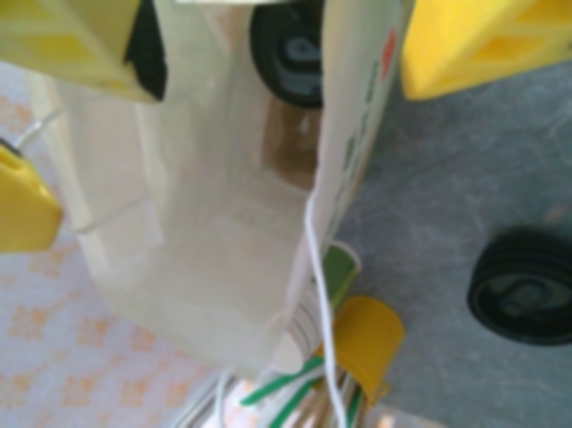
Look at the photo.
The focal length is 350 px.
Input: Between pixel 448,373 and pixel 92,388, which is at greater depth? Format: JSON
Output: {"estimate": "pixel 92,388"}
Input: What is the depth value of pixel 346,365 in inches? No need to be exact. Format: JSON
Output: {"estimate_in": 16}
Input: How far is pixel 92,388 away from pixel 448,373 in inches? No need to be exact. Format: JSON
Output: {"estimate_in": 22}
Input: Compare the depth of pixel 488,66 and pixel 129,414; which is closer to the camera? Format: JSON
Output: {"estimate": "pixel 488,66"}
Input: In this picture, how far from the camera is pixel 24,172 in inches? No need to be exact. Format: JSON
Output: {"estimate_in": 5}
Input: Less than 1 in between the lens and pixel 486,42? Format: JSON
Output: {"estimate": false}
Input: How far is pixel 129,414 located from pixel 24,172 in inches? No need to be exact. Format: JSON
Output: {"estimate_in": 26}
